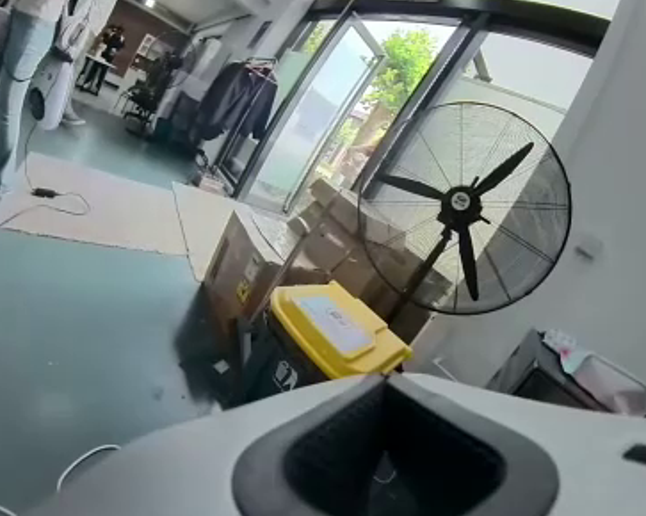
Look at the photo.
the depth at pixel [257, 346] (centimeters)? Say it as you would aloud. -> Eighty-four centimetres.
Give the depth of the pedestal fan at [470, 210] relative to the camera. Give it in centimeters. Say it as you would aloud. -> Eighty-four centimetres.
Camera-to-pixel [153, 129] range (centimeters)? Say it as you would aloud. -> Three hundred fifty-nine centimetres.
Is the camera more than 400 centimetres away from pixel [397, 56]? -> No.
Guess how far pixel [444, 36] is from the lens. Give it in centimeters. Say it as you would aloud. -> One hundred eighty-seven centimetres.
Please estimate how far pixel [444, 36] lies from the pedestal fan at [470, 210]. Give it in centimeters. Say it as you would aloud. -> Two hundred twenty-four centimetres.
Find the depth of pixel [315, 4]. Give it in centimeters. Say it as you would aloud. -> Two hundred ninety-five centimetres.
